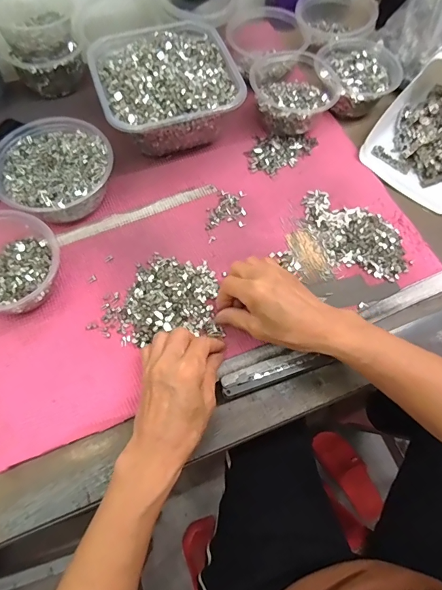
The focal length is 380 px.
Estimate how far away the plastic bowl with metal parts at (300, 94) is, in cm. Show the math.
Endpoints: (250, 86), (341, 87)
Physical size ≈ 12.5 cm
Size in the image = √((341 − 250)² + (87 − 86)²) = 91 px
Distance = focal length × physical size ÷ size in the image = 380 × 12.5 ÷ 91 = 52.2 cm
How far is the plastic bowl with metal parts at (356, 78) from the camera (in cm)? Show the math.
Endpoints: (318, 57), (396, 57)
Physical size ≈ 11.3 cm
Size in the image = 396 − 318 = 78 px
Distance = focal length × physical size ÷ size in the image = 380 × 11.3 ÷ 78 = 55.1 cm
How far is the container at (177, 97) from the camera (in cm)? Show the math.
Endpoints: (100, 105), (237, 68)
Physical size ≈ 19.0 cm
Size in the image = √((237 − 100)² + (105 − 68)²) = 142 px
Distance = focal length × physical size ÷ size in the image = 380 × 19.0 ÷ 142 = 50.8 cm
